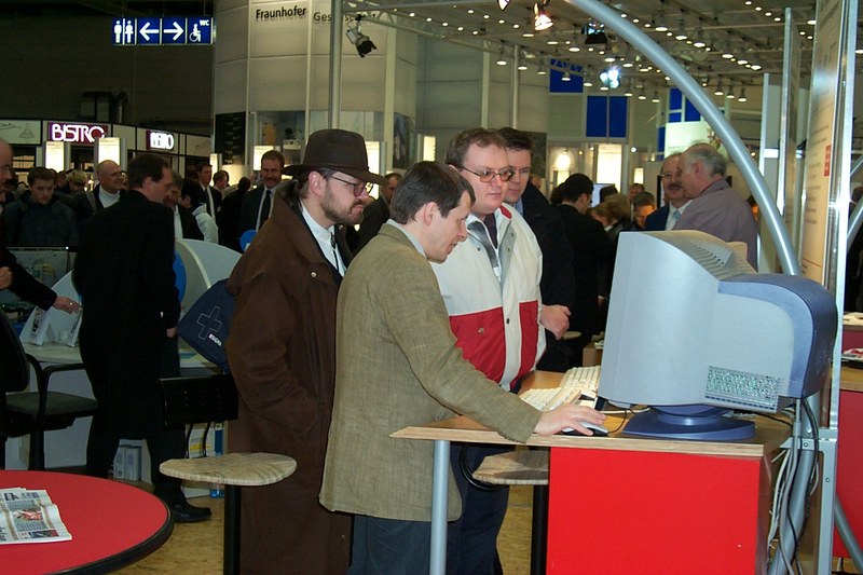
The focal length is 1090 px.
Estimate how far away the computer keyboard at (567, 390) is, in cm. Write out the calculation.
Edges: (519, 395), (597, 389)
Actual size ≈ 20.2 cm
Size in the image = √((597 − 519)² + (395 − 389)²) = 78 px
Distance from the camera = focal length × actual size ÷ size in the image = 1090 × 20.2 ÷ 78 = 282.3 cm
